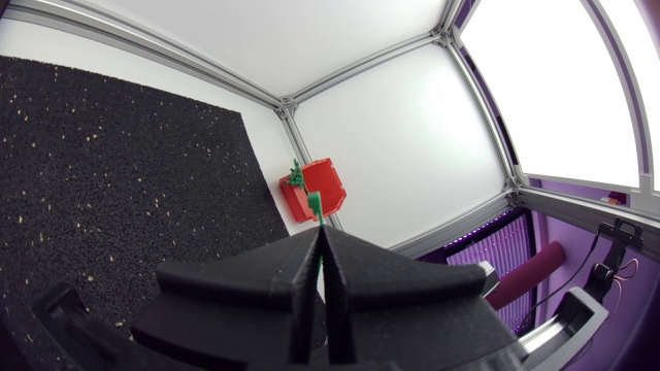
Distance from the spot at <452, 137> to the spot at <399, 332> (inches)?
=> 36.2 inches
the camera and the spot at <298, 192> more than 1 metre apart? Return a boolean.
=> false
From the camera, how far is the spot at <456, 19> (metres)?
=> 0.639 metres
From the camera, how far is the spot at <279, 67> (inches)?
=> 26.6 inches
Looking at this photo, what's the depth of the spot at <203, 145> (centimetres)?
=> 38.1 centimetres
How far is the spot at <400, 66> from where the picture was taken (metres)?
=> 0.829 metres
